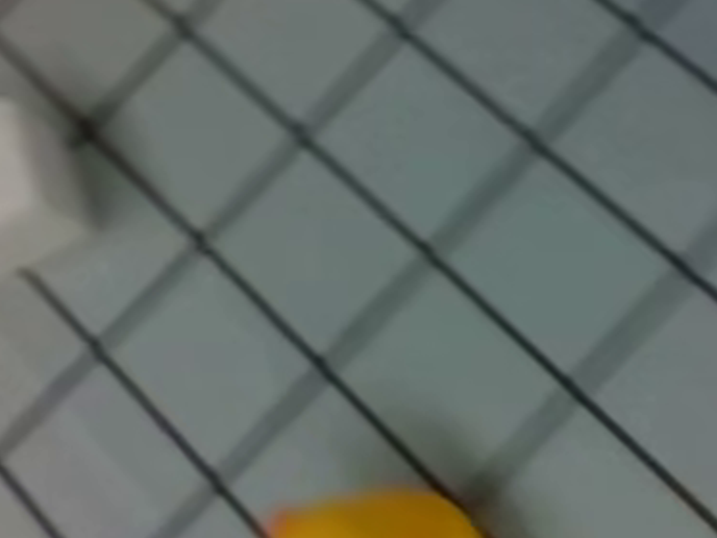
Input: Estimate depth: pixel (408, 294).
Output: 29.9 centimetres or so.
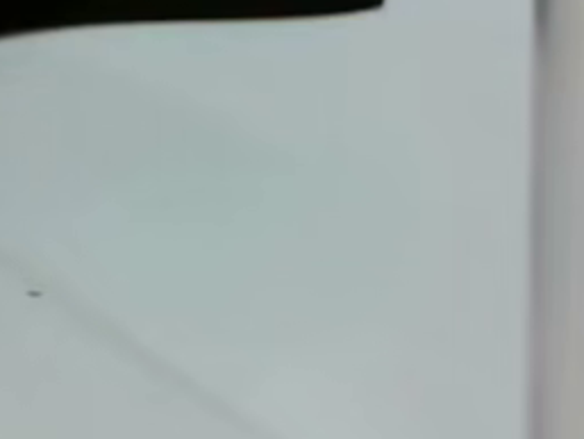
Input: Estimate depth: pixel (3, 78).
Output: 107.7 centimetres or so.
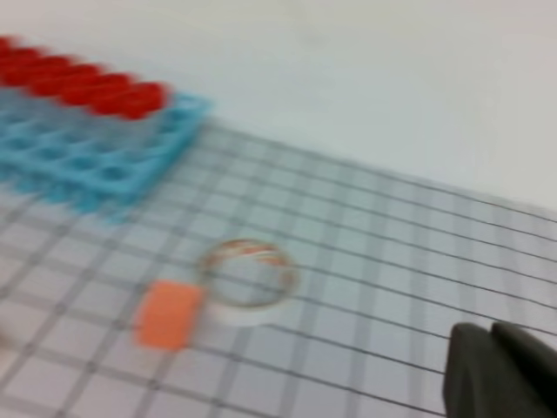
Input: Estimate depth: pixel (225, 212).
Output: 55.4 centimetres or so.
